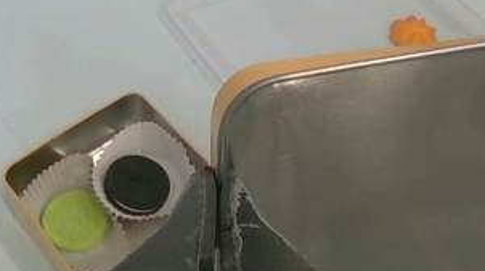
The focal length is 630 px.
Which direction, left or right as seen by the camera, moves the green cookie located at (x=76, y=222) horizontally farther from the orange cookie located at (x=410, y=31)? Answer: left
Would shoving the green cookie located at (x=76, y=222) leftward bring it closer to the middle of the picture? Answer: no
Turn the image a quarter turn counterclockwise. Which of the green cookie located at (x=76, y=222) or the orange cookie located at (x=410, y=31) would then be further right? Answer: the green cookie
